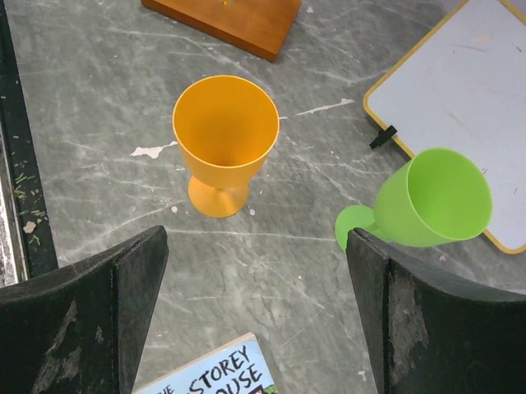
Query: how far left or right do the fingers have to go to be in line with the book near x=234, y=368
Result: In the left-right direction, the book near x=234, y=368 is displaced from the claw by 3.2 centimeters left.
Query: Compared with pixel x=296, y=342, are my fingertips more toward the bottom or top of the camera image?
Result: The fingertips are closer to the top edge than pixel x=296, y=342.
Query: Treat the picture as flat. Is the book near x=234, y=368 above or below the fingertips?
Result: The book near x=234, y=368 appears below the fingertips in the picture.
